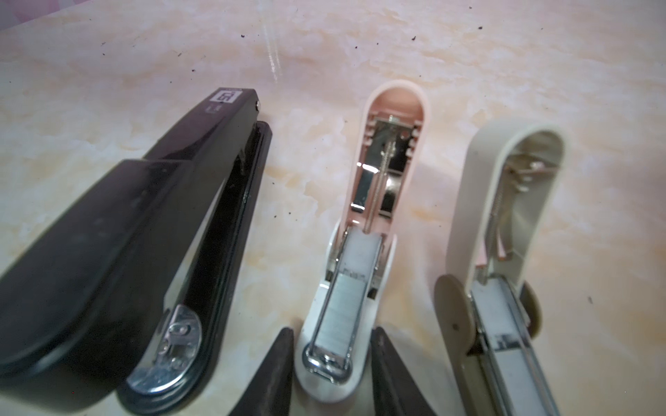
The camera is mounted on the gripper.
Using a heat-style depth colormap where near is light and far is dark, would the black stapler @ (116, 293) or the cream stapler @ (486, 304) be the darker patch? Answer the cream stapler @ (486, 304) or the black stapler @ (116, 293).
the cream stapler
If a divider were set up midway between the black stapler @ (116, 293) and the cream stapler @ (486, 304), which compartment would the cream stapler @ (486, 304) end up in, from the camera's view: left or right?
right
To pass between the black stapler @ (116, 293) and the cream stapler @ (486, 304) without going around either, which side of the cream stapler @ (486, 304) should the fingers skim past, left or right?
left
